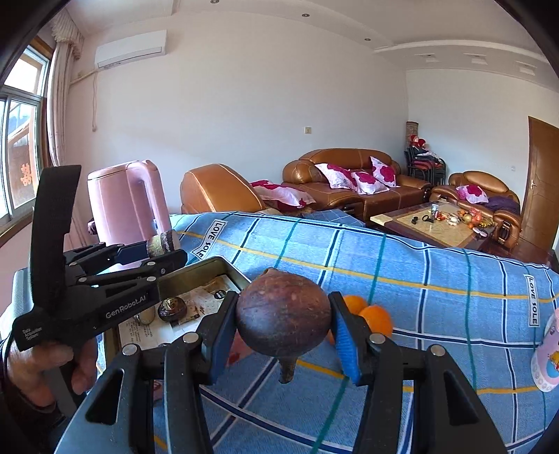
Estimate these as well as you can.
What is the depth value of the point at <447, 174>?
9.6ft

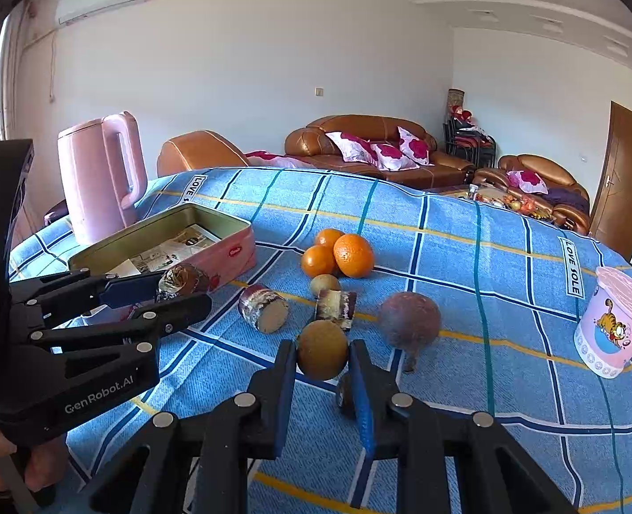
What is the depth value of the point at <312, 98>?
7.9ft

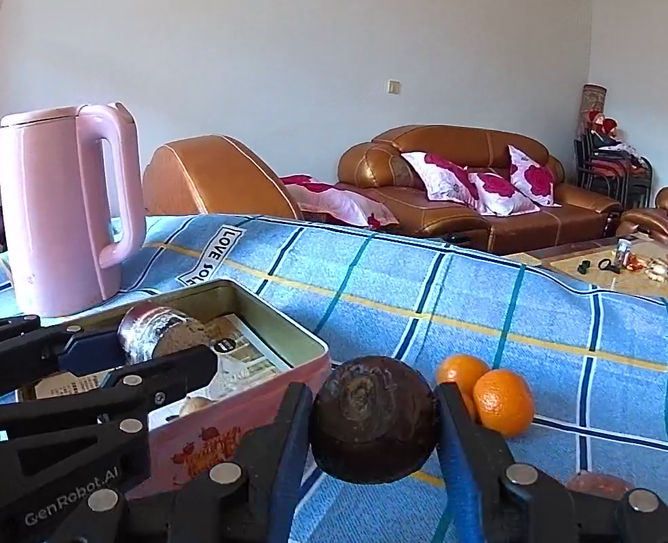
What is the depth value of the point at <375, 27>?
7.8ft

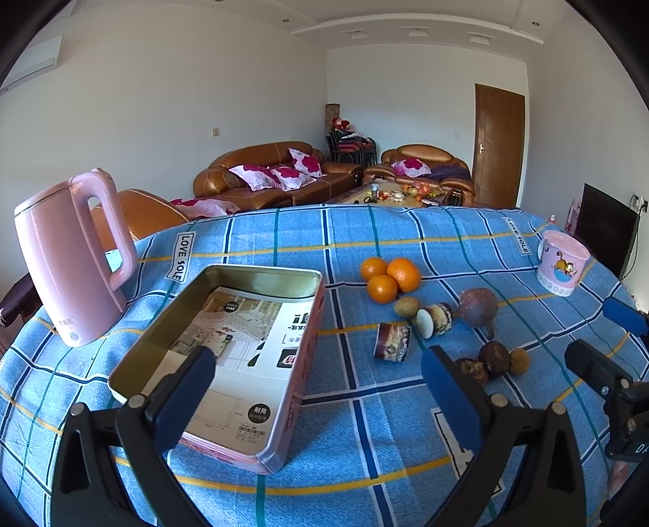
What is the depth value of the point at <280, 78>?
8.6ft

